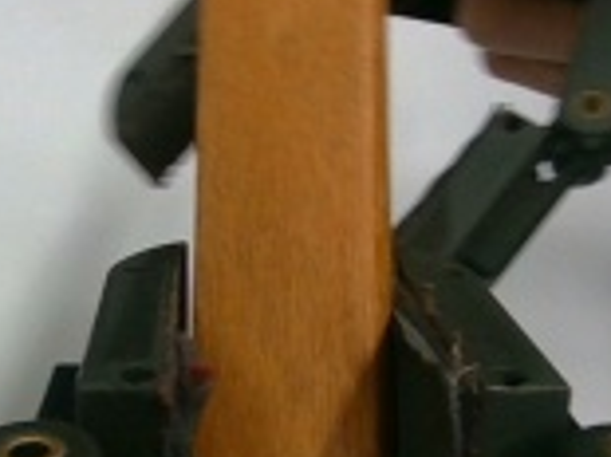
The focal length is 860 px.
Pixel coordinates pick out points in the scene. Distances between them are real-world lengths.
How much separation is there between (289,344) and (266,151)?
2.2 centimetres

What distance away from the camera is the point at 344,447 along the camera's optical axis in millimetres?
88

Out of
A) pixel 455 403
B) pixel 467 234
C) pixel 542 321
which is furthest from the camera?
pixel 542 321

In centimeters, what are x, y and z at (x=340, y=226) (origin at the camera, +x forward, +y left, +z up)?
(9.4, -0.4, 0.0)

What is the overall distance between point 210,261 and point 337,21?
0.105 feet

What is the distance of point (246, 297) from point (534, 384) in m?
0.03

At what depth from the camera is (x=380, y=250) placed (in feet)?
0.31

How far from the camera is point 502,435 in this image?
7.6 cm

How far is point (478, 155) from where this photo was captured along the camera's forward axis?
14.9 centimetres

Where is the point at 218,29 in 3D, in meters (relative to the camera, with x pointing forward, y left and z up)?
(0.101, 0.010, 0.023)

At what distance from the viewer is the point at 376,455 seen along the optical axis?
88 mm

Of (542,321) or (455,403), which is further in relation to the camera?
(542,321)

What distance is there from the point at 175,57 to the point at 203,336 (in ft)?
0.30

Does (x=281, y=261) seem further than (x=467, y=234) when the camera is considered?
No

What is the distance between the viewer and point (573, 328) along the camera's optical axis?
33.6 centimetres

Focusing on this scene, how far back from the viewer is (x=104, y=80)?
15.55 inches

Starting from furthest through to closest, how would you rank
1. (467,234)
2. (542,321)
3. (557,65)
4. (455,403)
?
(542,321) → (557,65) → (467,234) → (455,403)

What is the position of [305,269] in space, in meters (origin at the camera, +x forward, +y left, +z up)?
(0.092, 0.000, -0.005)

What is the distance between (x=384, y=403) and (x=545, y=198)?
2.72 inches

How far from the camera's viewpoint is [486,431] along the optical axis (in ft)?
0.25

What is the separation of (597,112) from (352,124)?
65mm

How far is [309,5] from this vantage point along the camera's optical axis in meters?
0.10
